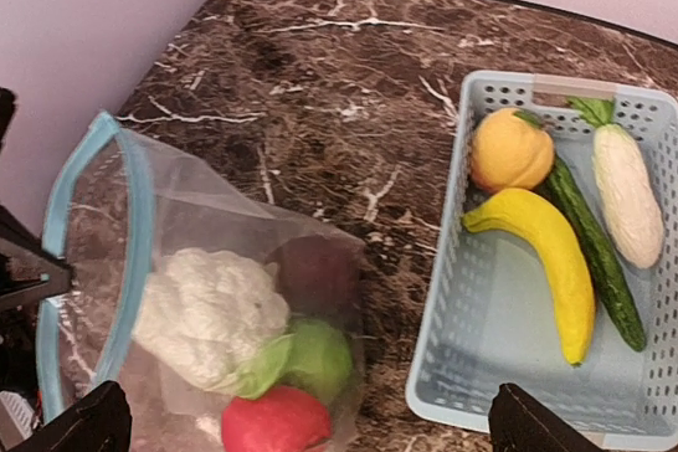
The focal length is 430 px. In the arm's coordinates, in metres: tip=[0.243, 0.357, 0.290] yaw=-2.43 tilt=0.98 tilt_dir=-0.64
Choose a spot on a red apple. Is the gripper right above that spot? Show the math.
Red apple: at (275, 433)
Spot straight below the gripper: (413, 407)
Offset right in the picture ≈ -0.078 m
Offset up in the picture ≈ -0.015 m
Picture right, in the arm's axes = (cos(yaw), sin(yaw)) = (cos(-2.43), sin(-2.43)) = (-0.757, -0.653)
Picture up, in the arm's axes = (-sin(yaw), cos(yaw)) = (0.653, -0.757)
Move = offset right · picture right + offset up · picture up = -0.078 · (-0.757, -0.653) + (-0.015) · (0.653, -0.757) = (0.049, 0.062) m
New position = tip + move = (0.243, 0.357) + (0.049, 0.062) = (0.292, 0.419) m
Length of the move = √(0.049² + 0.062²) = 0.079 m
Lined up (within 0.02 m)? 0.079 ≥ 0.02, so no
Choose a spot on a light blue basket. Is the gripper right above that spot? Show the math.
Light blue basket: at (487, 333)
Spot straight below the gripper: (413, 407)
Offset right in the picture ≈ 0.069 m
Offset up in the picture ≈ 0.057 m
Picture right, in the arm's axes = (cos(yaw), sin(yaw)) = (cos(-2.43), sin(-2.43)) = (-0.757, -0.653)
Picture up, in the arm's axes = (-sin(yaw), cos(yaw)) = (0.653, -0.757)
Move = offset right · picture right + offset up · picture up = 0.069 · (-0.757, -0.653) + 0.057 · (0.653, -0.757) = (-0.015, -0.088) m
New position = tip + move = (0.243, 0.357) + (-0.015, -0.088) = (0.228, 0.269) m
Length of the move = √((-0.015)² + (-0.088)²) = 0.089 m
Lined up (within 0.02 m)? 0.089 ≥ 0.02, so no
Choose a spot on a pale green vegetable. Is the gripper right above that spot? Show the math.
Pale green vegetable: at (631, 209)
Spot straight below the gripper: (413, 407)
Offset right in the picture ≈ 0.209 m
Offset up in the picture ≈ 0.129 m
Picture right, in the arm's axes = (cos(yaw), sin(yaw)) = (cos(-2.43), sin(-2.43)) = (-0.757, -0.653)
Picture up, in the arm's axes = (-sin(yaw), cos(yaw)) = (0.653, -0.757)
Move = offset right · picture right + offset up · picture up = 0.209 · (-0.757, -0.653) + 0.129 · (0.653, -0.757) = (-0.074, -0.234) m
New position = tip + move = (0.243, 0.357) + (-0.074, -0.234) = (0.169, 0.123) m
Length of the move = √((-0.074)² + (-0.234)²) = 0.245 m
Lined up (within 0.02 m)? 0.245 ≥ 0.02, so no
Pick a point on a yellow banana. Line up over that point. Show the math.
Yellow banana: at (520, 212)
Spot straight below the gripper: (413, 407)
Offset right in the picture ≈ 0.105 m
Offset up in the picture ≈ 0.139 m
Picture right, in the arm's axes = (cos(yaw), sin(yaw)) = (cos(-2.43), sin(-2.43)) = (-0.757, -0.653)
Picture up, in the arm's axes = (-sin(yaw), cos(yaw)) = (0.653, -0.757)
Move = offset right · picture right + offset up · picture up = 0.105 · (-0.757, -0.653) + 0.139 · (0.653, -0.757) = (0.011, -0.174) m
New position = tip + move = (0.243, 0.357) + (0.011, -0.174) = (0.254, 0.183) m
Length of the move = √(0.011² + (-0.174)²) = 0.174 m
Lined up before the move (within 0.02 m)? 0.174 ≥ 0.02, so no
